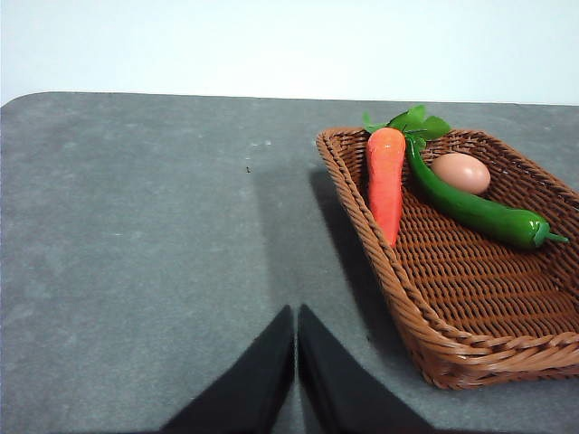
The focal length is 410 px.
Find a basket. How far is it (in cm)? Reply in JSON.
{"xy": [434, 335], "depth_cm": 19.7}
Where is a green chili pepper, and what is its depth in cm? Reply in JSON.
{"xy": [479, 212], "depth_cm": 36.0}
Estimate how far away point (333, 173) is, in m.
0.34
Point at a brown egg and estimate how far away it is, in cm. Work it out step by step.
Pixel: (460, 172)
Opposite edges: (435, 158), (489, 185)
Size in the image = √((489 - 435)² + (185 - 158)²) = 60 px
True size ≈ 5.8 cm
Distance from the camera = focal length · true size / size in the image = 410 · 5.8 / 60 = 39.6 cm
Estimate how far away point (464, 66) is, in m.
0.74
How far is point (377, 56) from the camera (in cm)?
71.2
